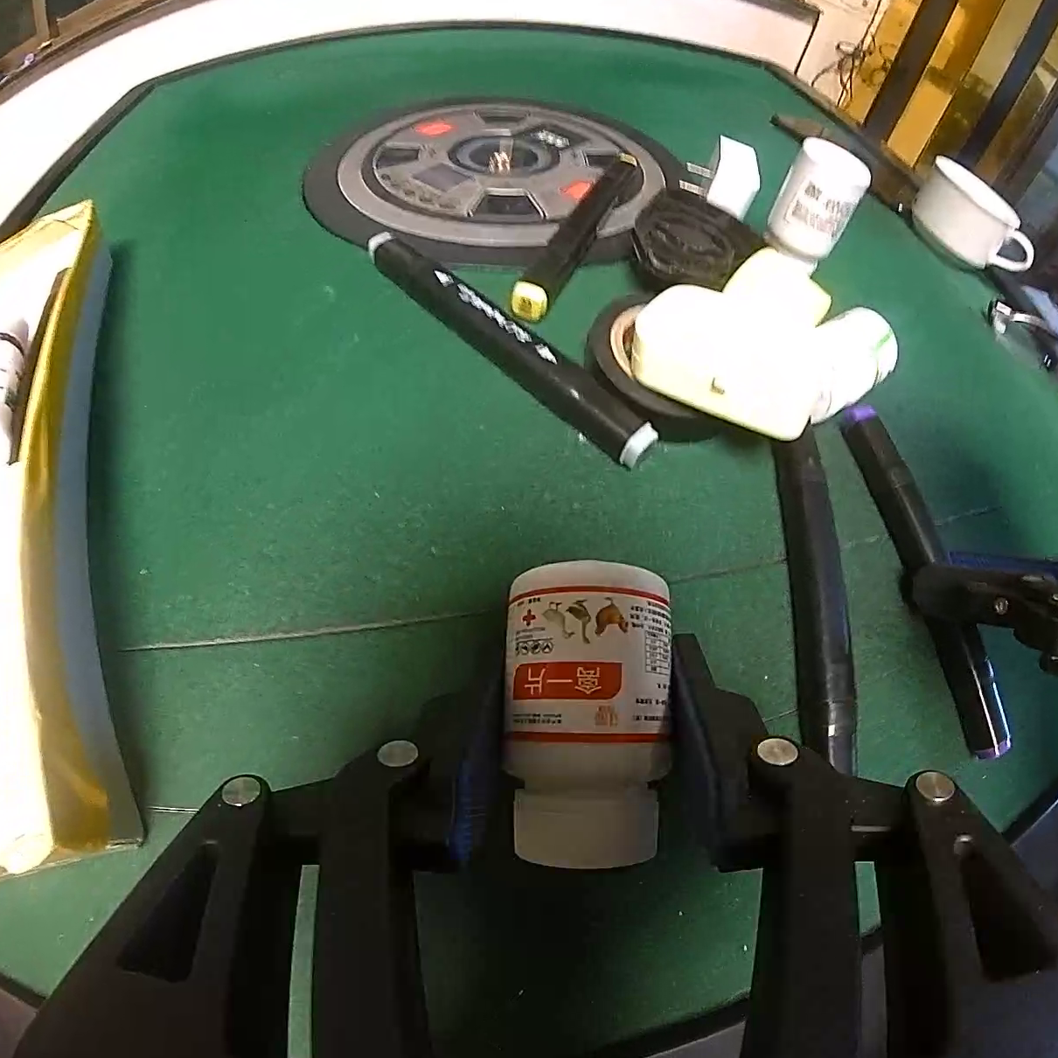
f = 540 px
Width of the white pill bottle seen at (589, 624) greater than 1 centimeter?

yes

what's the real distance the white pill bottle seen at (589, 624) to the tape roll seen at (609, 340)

12 centimeters

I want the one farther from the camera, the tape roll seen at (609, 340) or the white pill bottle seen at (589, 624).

the tape roll

